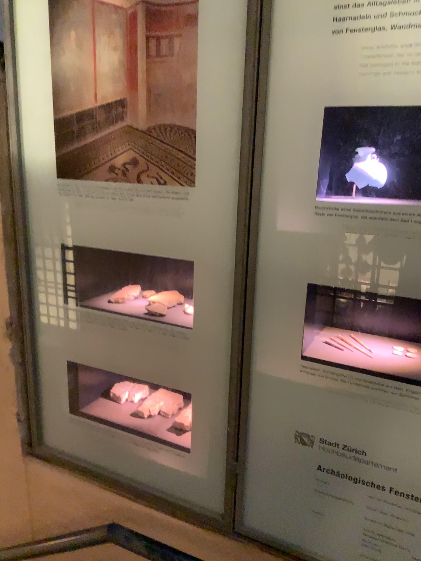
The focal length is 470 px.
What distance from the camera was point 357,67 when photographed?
2.44 feet

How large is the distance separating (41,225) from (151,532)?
80 cm

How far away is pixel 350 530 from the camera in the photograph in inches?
36.2

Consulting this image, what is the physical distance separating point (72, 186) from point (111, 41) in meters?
0.32

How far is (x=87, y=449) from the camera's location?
48.3 inches

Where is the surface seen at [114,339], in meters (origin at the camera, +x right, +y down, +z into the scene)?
(-0.23, 0.16, 1.11)

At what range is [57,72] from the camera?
1.02 metres

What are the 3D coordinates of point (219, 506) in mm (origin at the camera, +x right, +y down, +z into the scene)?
(22, 526, 1060)

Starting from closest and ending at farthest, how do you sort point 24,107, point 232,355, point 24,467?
point 232,355
point 24,107
point 24,467

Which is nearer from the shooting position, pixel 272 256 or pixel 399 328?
pixel 272 256

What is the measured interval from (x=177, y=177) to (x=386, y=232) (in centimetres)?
41

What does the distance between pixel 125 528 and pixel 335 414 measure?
2.16ft

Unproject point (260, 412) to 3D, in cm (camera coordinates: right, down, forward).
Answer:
(11, 28, 96)

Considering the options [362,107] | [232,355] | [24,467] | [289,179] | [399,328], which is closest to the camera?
[362,107]

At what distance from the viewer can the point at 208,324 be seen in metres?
0.98

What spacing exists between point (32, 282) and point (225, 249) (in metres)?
0.55

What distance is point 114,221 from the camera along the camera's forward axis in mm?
1035

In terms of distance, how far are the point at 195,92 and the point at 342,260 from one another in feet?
1.38

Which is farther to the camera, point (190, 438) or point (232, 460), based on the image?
point (190, 438)

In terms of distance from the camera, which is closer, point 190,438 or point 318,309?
point 318,309

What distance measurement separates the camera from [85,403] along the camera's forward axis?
127 centimetres

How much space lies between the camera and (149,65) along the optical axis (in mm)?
921

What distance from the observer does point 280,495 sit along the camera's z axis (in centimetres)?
97
